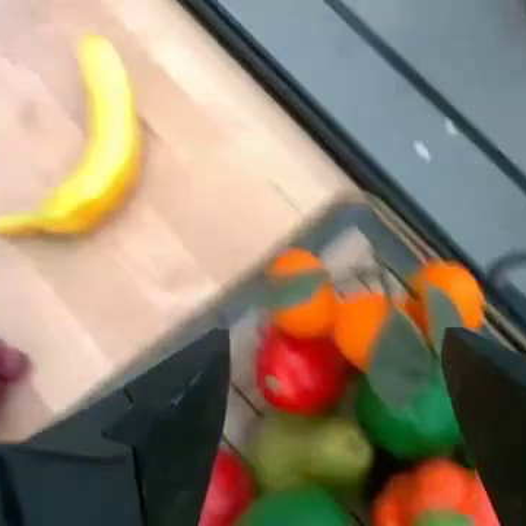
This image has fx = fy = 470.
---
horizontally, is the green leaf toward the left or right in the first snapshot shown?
right

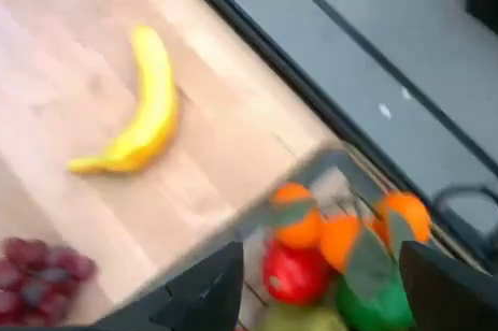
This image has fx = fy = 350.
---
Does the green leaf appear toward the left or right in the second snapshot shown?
right

